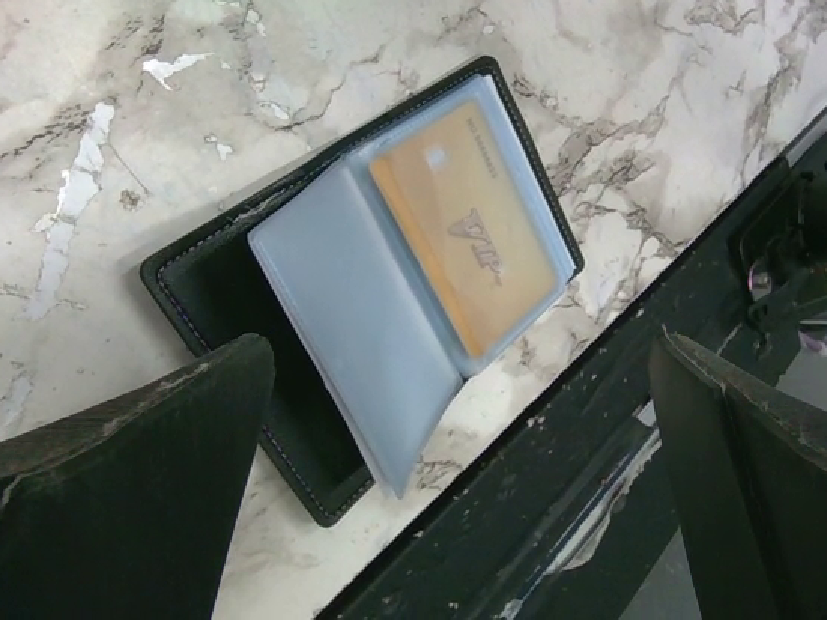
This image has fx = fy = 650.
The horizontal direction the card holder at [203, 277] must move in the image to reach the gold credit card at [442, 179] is right.
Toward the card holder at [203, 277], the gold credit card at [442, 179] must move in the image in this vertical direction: down.
